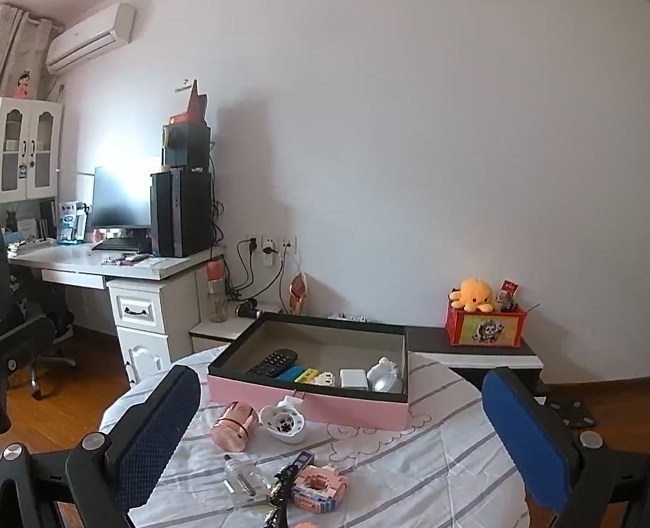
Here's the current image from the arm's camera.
- Guess how far the point at <547, 344> is from the lens. Answer in meters.
- 1.4 meters.
- What depth does the camera see the point at <74, 400> at in meters?
- 1.3 meters.
- What's the depth to the point at <371, 307> in meters?
- 1.6 meters.
- Give an estimate of the distance between the point at <371, 307> and the point at <439, 396>. Answer in meters.
- 1.1 meters.
- Okay, the point at <397, 294> versus the point at <439, 396>: which one's closer to the camera?
- The point at <439, 396>.
- Roughly how much farther back than the point at <433, 460> is the point at <279, 287> in meters?
- 1.3 meters.
